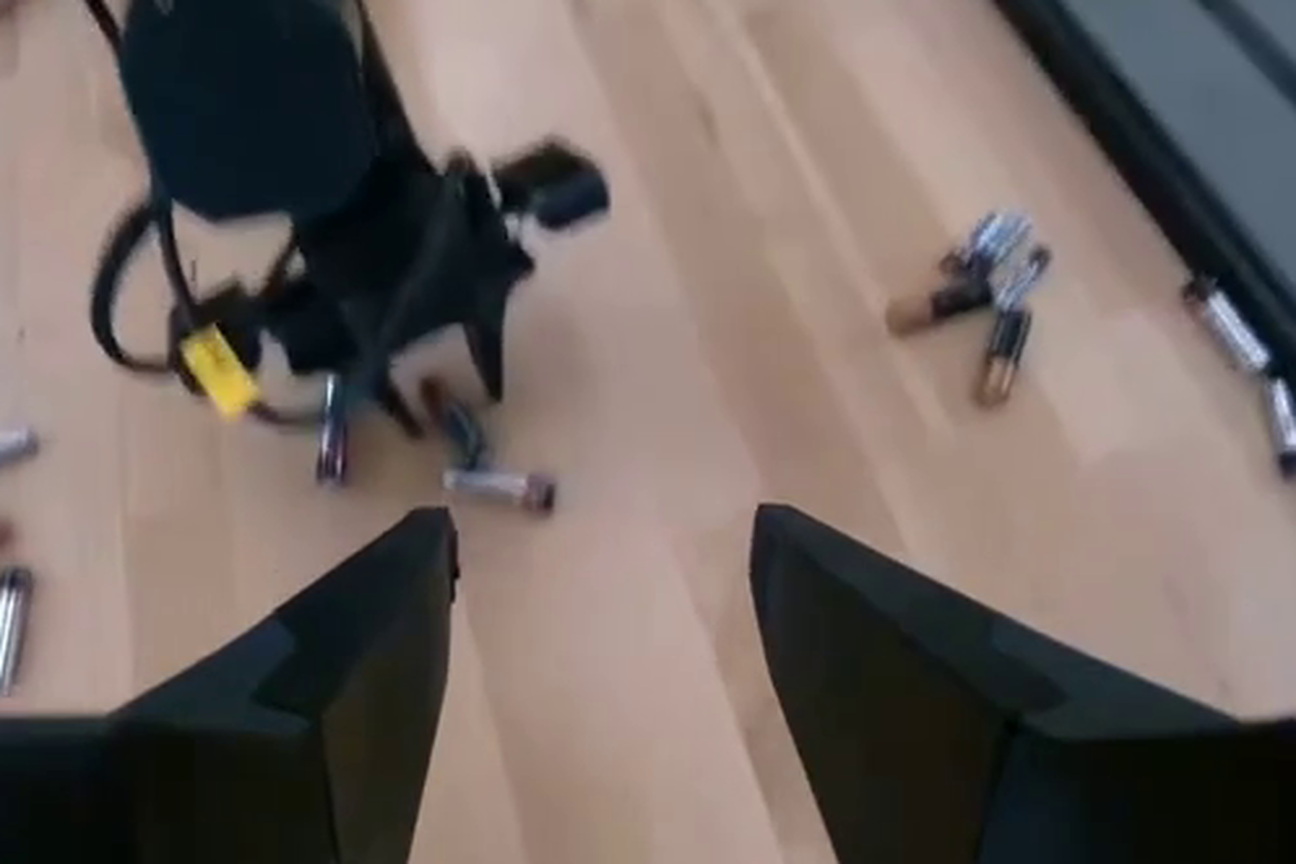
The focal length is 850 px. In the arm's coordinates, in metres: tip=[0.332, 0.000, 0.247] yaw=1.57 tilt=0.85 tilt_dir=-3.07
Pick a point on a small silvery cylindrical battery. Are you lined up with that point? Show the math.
Small silvery cylindrical battery: at (1294, 459)
Where the gripper would land if it went straight down: (600, 757)
Gap right in the image ≈ 0.304 m
Gap up in the image ≈ 0.118 m
Image right, in the arm's axes = (cos(yaw), sin(yaw)) = (cos(1.57), sin(1.57)) = (0.001, 1.000)
Image up, in the arm's axes = (-sin(yaw), cos(yaw)) = (-1.000, 0.001)
Move = gap right × image right + gap up × image up = 0.304 × (0.001, 1.000) + 0.118 × (-1.000, 0.001) = (-0.118, 0.304) m
Target = tip + move = (0.332, 0.000) + (-0.118, 0.304) = (0.214, 0.304) m
Distance to move = √((-0.118)² + 0.304²) = 0.326 m
Lined up (within 0.02 m)? 0.326 ≥ 0.02, so no
